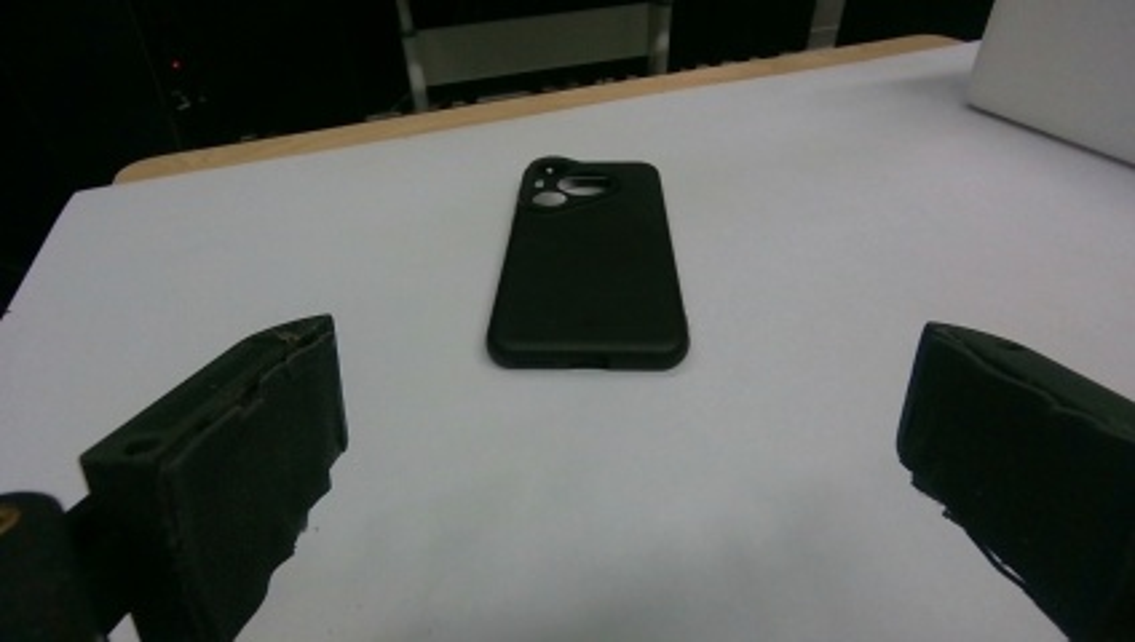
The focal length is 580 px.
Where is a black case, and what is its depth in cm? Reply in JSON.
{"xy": [584, 268], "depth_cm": 25.5}
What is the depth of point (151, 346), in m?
0.237
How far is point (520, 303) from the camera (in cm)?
23.7
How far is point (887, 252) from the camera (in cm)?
27.7
